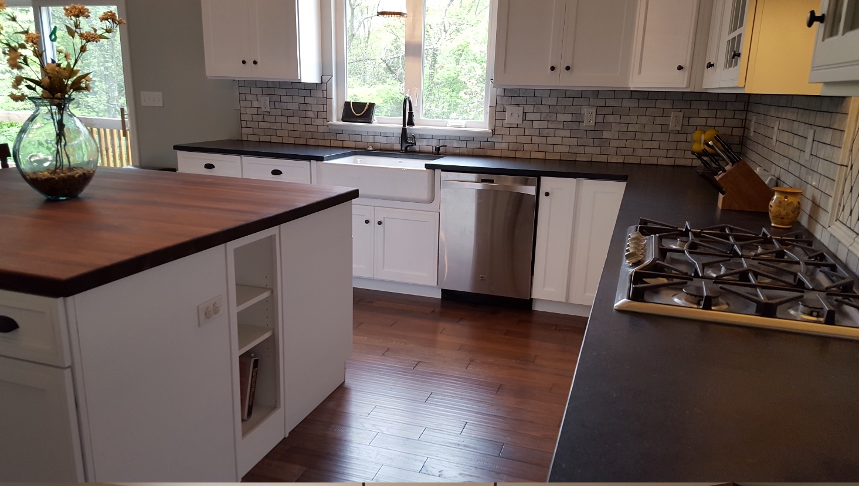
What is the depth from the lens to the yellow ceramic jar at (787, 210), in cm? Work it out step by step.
Edge pixels: (785, 187), (785, 228)
Real span across the line of sight ~ 14.2 cm
Apparent span = 228 - 187 = 41 px
Focal length ~ 600 px
Depth = focal length * real span / apparent span = 600 * 14.2 / 41 = 207.8 cm
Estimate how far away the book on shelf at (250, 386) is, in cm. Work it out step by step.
Edge pixels: (249, 353), (249, 418)
Real span across the line of sight ~ 23.0 cm
Apparent span = 418 - 353 = 65 px
Depth = focal length * real span / apparent span = 600 * 23.0 / 65 = 212.3 cm
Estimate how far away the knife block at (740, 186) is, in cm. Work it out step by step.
Edge pixels: (718, 195), (773, 195)
Real span across the line of sight ~ 21.6 cm
Apparent span = 773 - 718 = 55 px
Depth = focal length * real span / apparent span = 600 * 21.6 / 55 = 235.6 cm
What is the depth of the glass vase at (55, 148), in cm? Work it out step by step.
Edge pixels: (56, 99), (57, 200)
Real span across the line of sight ~ 34.2 cm
Apparent span = sqrt((57 - 56)**2 + (200 - 99)**2) = 101 px
Depth = focal length * real span / apparent span = 600 * 34.2 / 101 = 203.2 cm
